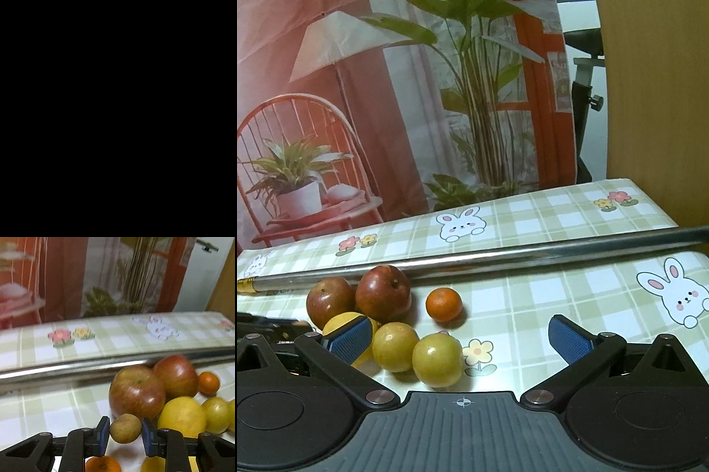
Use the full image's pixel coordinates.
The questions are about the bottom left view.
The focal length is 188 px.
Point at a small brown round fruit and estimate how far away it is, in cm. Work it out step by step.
Pixel: (125, 428)
Edge pixels: (114, 440), (137, 417)
Apparent span = √((137 - 114)² + (440 - 417)²) = 33 px
Actual span ≈ 2.6 cm
Distance from the camera = focal length × actual span / apparent span = 188 × 2.6 / 33 = 14.8 cm
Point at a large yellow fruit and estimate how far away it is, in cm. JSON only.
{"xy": [182, 417], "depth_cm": 17.9}
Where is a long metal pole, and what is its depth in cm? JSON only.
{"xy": [52, 372], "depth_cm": 21.9}
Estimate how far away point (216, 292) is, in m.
0.526
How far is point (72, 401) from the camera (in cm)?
22.2
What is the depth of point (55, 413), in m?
0.207
